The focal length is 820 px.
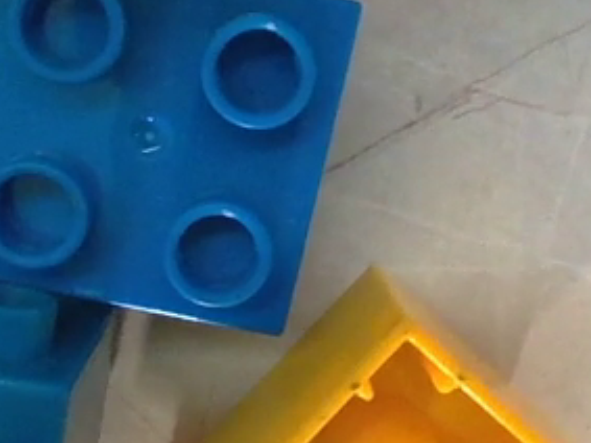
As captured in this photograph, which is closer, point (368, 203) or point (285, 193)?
point (285, 193)

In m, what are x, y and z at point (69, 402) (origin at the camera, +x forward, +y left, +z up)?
(0.063, 0.017, -0.014)

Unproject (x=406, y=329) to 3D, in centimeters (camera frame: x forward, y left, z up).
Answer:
(7.6, -1.0, -1.0)

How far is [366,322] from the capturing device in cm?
8.3

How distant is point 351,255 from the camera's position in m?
0.096

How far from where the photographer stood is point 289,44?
7.1 cm

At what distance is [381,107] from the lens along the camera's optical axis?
3.64 inches

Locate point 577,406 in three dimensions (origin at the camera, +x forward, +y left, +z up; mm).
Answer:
(102, -35, -23)

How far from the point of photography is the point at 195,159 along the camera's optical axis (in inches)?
2.86

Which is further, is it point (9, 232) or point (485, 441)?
point (485, 441)

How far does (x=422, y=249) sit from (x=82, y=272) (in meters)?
0.041

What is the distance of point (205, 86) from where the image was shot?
0.068 meters

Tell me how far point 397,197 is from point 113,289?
0.036 metres

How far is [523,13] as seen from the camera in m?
0.091

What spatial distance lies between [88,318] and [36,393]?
1.6cm

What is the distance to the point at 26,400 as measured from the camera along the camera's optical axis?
62 millimetres

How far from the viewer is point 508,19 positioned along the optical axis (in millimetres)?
91

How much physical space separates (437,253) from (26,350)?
0.163 ft

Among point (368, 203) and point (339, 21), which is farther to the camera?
point (368, 203)

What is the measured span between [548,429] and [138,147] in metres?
0.064
